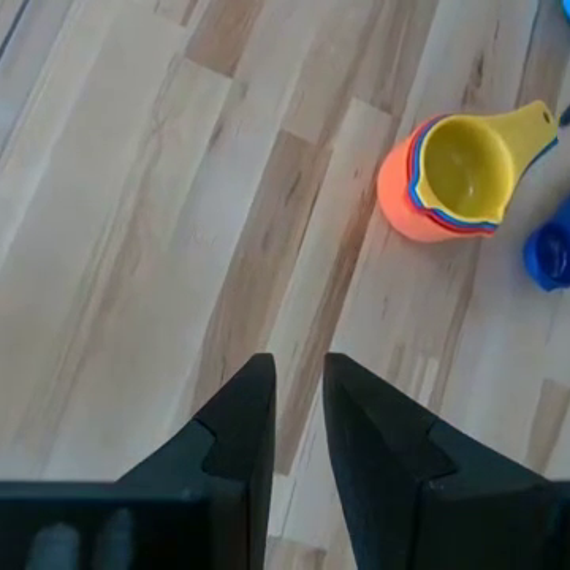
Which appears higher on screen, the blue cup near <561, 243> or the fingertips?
The blue cup near <561, 243> is higher in the image.
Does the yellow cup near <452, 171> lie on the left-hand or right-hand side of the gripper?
Confirmed: right.
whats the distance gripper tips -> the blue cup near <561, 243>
391 millimetres, roughly.
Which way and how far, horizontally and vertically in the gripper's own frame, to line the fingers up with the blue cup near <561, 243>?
Move 236 millimetres right and 50 millimetres down.
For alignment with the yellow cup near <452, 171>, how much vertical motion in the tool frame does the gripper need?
Offset is 10 millimetres up.
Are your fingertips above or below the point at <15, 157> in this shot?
The fingertips appear below the point at <15, 157> in the shot.
